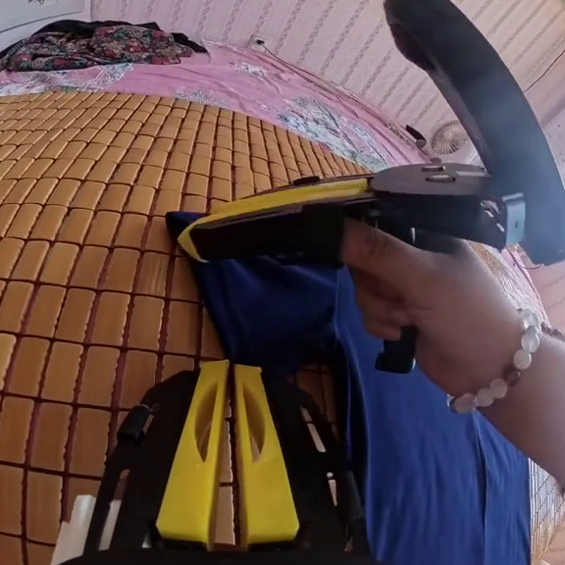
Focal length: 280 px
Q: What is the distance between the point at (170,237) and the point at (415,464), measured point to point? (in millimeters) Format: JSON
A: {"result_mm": 273}
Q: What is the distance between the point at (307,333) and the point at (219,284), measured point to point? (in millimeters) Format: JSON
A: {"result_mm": 72}
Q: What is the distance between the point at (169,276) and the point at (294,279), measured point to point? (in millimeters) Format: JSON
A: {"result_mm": 95}
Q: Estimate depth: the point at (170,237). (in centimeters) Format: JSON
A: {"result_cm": 20.9}
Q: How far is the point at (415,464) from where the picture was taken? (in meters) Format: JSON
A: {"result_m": 0.184}
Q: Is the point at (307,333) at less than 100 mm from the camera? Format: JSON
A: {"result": false}
